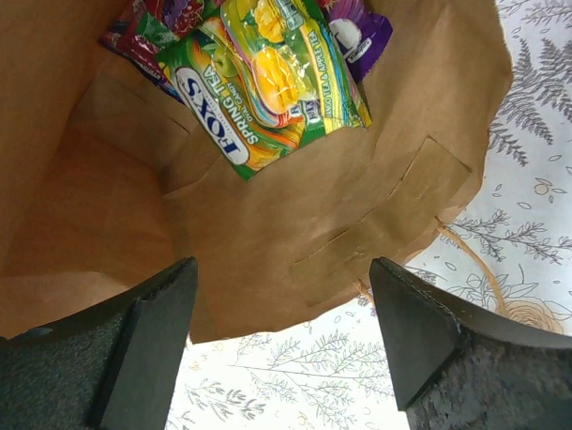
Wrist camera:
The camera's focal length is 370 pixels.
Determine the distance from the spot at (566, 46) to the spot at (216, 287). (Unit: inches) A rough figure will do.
12 inches.
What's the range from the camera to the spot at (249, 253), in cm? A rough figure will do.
33 centimetres.
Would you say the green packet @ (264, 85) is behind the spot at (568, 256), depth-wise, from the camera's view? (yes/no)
Yes.
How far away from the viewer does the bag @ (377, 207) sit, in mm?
286 millimetres.
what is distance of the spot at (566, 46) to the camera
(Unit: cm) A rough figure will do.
24 centimetres.
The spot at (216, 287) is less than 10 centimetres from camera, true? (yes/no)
No.
